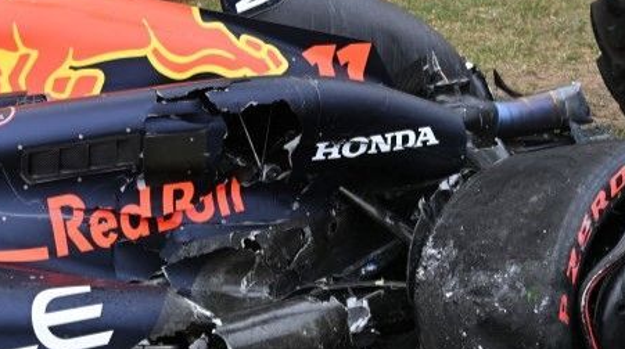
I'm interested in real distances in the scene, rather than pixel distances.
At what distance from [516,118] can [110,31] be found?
1.26 metres

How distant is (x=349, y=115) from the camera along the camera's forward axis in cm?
332

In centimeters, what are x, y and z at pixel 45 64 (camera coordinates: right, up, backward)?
(-68, 28, -330)

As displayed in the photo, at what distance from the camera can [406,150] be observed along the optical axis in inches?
136

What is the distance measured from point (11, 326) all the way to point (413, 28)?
1589 mm

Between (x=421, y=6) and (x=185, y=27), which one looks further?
(x=421, y=6)

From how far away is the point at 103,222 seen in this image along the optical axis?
307 cm

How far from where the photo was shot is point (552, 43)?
7380 millimetres

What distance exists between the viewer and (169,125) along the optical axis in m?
3.09

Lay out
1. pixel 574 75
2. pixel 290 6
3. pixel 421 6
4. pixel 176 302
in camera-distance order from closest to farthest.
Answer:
pixel 176 302
pixel 290 6
pixel 574 75
pixel 421 6

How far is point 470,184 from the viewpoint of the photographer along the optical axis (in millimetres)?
3318

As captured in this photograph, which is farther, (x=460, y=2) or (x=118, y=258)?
(x=460, y=2)

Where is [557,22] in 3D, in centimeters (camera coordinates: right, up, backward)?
(144, 89, -790)

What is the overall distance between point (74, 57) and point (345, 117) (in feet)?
2.32

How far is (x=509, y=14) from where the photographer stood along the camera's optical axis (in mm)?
8156

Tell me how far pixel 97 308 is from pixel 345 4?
1.30m

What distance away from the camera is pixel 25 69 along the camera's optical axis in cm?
328

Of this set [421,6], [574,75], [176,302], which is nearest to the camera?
[176,302]

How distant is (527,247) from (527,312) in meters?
0.16

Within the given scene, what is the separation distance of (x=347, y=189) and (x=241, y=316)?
506 millimetres

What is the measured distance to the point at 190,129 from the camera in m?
3.10

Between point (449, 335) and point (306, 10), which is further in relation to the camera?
point (306, 10)

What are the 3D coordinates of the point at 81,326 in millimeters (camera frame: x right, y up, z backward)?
(-514, -337, -2884)
